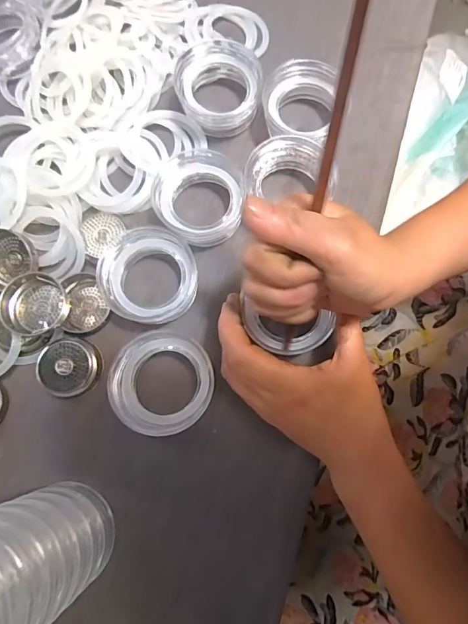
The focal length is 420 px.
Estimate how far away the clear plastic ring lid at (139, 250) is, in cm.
30.7
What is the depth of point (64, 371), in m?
0.295
